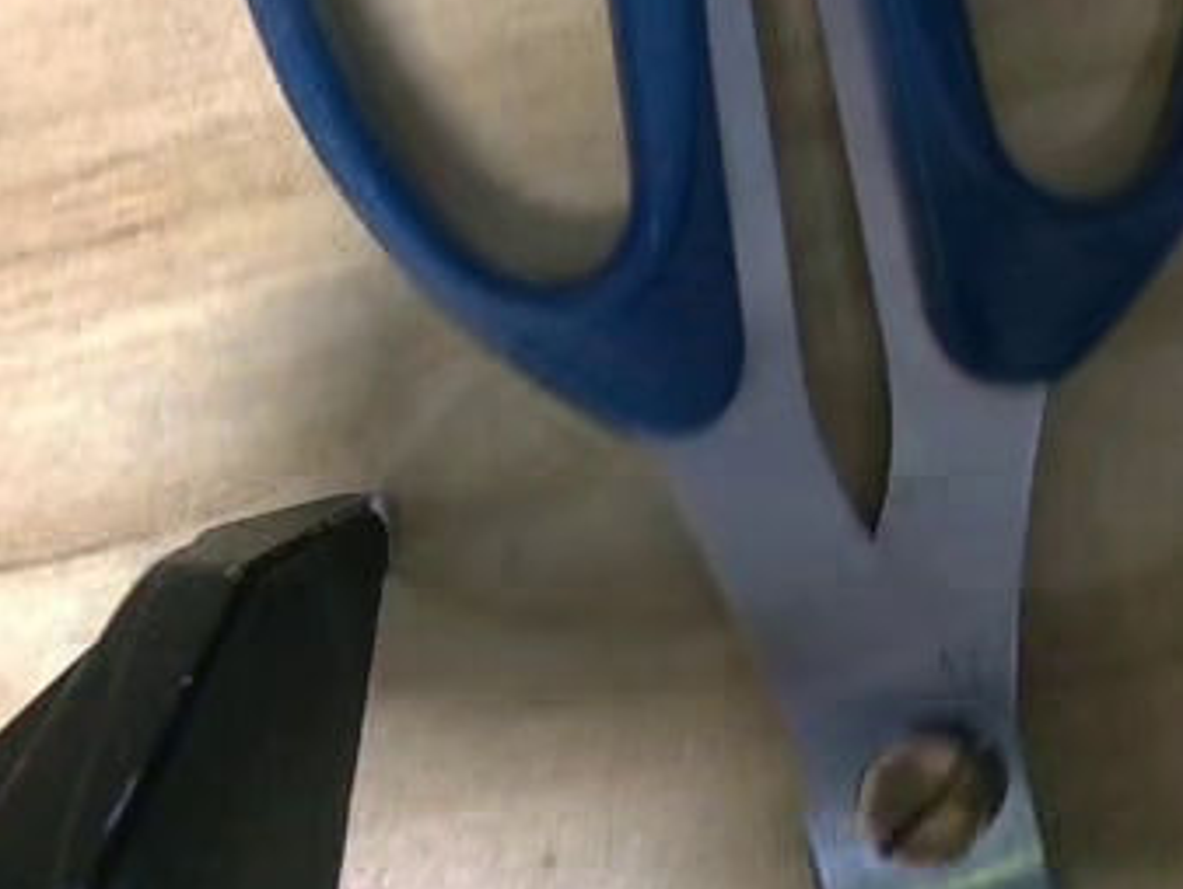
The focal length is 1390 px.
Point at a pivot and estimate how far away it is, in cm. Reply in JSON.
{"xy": [939, 792], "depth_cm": 10.4}
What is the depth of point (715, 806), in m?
0.109
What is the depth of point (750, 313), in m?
0.103
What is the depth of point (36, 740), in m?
0.068
